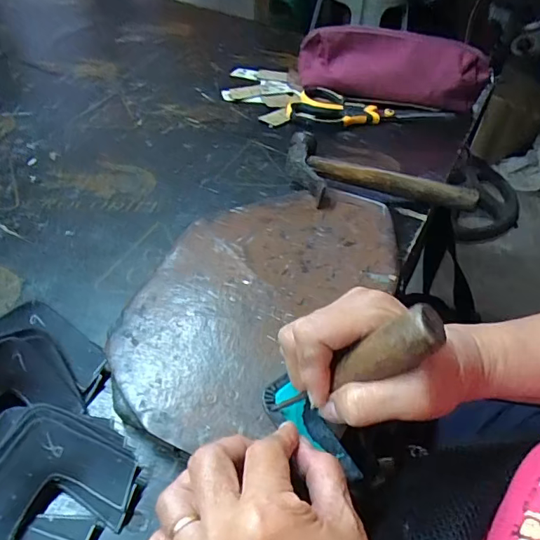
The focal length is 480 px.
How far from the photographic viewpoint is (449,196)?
0.453 metres

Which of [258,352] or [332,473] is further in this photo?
[258,352]

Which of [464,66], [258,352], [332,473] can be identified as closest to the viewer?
[332,473]

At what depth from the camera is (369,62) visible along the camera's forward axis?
57.5 cm

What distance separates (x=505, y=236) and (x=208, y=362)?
1469 mm

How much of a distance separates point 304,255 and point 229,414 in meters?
0.150

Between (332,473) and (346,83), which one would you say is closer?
(332,473)

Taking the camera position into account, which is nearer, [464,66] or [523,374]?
[523,374]

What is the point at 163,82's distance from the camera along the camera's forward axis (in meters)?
0.628

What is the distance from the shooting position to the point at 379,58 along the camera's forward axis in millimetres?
571

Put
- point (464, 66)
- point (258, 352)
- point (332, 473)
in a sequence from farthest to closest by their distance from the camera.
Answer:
point (464, 66)
point (258, 352)
point (332, 473)

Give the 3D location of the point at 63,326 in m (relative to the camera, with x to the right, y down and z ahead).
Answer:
(-0.142, 0.039, 0.328)

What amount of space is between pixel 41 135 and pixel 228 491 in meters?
0.468

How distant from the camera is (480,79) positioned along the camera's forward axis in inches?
22.93

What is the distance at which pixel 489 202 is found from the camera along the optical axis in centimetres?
160.0

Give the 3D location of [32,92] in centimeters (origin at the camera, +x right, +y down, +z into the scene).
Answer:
(-30.0, -22.4, 60.1)

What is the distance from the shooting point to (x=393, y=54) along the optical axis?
56.6cm

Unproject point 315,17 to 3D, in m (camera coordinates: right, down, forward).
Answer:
(0.175, -0.959, 1.811)

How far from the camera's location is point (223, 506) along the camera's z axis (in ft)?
0.688

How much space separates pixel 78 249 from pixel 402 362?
0.976 ft

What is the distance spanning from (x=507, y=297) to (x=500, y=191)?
0.504 metres

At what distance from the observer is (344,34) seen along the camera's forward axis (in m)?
0.581

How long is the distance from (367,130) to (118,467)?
1.470 ft
